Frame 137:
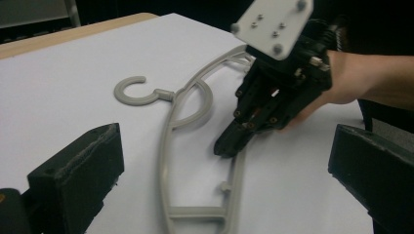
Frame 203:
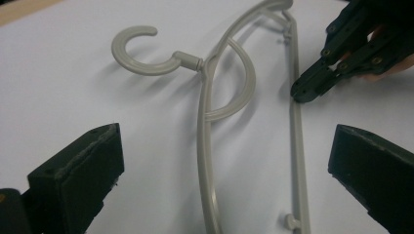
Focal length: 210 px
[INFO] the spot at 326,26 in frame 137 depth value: 15.9cm
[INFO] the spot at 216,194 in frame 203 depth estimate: 15.9cm
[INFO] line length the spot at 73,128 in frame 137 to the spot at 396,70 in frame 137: 35.5cm
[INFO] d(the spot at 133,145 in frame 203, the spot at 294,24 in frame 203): 28.9cm
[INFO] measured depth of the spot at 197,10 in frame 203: 32.4cm
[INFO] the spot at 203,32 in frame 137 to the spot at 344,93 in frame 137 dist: 38.2cm
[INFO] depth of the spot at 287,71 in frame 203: 25.1cm
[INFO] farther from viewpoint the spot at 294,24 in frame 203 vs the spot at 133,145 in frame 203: The spot at 294,24 in frame 203
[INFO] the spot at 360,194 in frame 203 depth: 7.8cm
